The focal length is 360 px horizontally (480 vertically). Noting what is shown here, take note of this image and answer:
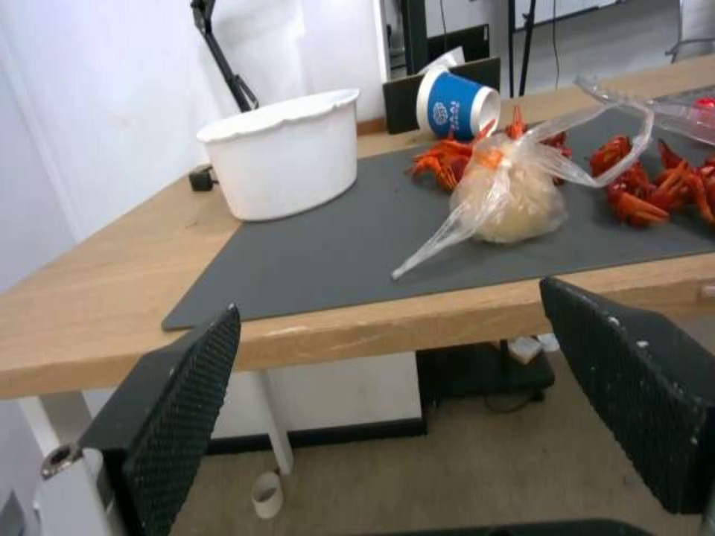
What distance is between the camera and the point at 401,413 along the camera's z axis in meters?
1.13

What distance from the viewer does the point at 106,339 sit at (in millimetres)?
316

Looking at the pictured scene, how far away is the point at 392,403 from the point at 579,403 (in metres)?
0.60

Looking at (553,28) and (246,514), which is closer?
(246,514)

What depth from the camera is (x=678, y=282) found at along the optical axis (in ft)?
0.74

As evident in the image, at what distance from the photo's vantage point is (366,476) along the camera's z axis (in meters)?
1.09

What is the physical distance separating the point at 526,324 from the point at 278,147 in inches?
11.87

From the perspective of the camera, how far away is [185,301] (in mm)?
335

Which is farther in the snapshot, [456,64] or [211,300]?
[456,64]

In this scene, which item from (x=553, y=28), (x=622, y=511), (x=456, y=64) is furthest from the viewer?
(x=553, y=28)

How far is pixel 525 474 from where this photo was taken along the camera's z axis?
1.00m

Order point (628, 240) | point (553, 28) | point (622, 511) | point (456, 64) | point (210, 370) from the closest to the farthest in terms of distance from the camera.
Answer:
point (210, 370) < point (628, 240) < point (456, 64) < point (622, 511) < point (553, 28)

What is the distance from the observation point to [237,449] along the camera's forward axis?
127.8 centimetres

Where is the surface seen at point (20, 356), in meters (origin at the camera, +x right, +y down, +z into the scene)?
(-0.305, 0.057, 0.323)

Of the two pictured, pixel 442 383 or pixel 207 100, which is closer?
pixel 207 100

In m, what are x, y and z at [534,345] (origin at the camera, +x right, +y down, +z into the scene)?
(0.612, 0.191, 1.248)

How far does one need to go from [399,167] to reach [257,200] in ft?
0.70

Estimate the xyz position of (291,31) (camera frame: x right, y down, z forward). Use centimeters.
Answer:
(-14.4, -39.5, 78.6)

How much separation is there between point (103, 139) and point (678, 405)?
113.2cm

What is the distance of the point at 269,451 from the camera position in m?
1.26

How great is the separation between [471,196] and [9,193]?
108.0 cm

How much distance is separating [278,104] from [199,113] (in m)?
0.37

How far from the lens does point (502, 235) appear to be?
10.94 inches
